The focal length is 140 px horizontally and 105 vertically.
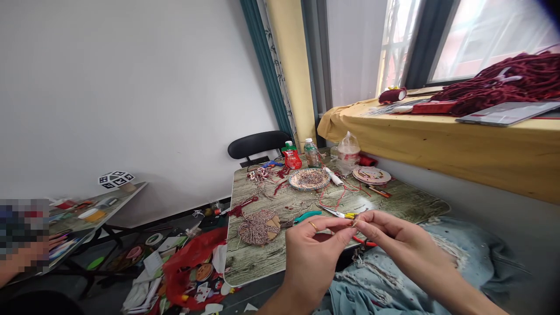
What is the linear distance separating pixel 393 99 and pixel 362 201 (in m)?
0.64

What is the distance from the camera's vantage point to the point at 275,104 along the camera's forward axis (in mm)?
929

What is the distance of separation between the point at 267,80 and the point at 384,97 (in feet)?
2.12

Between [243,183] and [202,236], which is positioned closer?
[243,183]

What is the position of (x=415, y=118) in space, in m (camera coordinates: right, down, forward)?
(0.411, -0.160, 0.418)

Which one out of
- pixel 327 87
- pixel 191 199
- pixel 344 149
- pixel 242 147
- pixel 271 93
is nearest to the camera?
pixel 344 149

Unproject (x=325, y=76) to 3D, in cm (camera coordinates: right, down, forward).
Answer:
(22.6, -53.5, 68.5)

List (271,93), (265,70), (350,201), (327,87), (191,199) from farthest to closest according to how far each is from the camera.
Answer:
1. (191,199)
2. (271,93)
3. (265,70)
4. (327,87)
5. (350,201)

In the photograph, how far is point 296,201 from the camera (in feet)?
1.78

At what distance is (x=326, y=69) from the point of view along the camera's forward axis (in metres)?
0.65

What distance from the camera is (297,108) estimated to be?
2.541ft

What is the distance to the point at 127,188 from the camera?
1.01 meters

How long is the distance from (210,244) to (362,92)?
1.53m

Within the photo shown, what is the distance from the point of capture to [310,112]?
80.0cm

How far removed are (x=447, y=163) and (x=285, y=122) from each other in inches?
31.34

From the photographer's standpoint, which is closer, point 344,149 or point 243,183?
point 344,149

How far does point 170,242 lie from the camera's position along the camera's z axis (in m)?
1.16

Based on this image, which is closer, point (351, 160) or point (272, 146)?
point (351, 160)

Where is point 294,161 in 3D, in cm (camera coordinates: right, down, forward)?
(8.1, 2.9, 75.4)

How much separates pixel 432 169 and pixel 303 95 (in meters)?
0.67

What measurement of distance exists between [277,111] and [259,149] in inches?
16.32

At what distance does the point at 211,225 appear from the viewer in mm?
1146

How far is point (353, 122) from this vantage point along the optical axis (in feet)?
1.97
